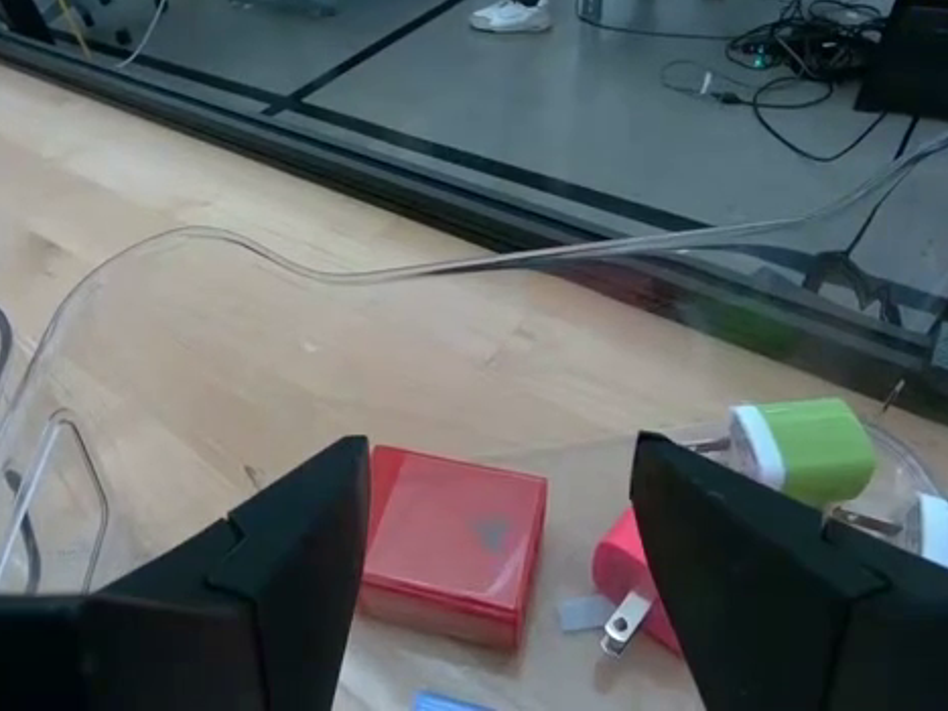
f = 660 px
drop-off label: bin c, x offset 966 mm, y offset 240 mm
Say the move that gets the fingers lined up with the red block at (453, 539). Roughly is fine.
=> 1 centimeter left, 6 centimeters down
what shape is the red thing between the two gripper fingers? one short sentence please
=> it's a box shape with a squarish top.
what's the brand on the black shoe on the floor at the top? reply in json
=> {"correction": "the shoe at the top is white, not black", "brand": "can't be made out"}
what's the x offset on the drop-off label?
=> 966 mm
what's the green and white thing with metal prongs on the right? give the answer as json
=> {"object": "plug-in charger"}
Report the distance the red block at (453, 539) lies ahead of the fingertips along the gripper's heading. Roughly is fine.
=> 6 centimeters
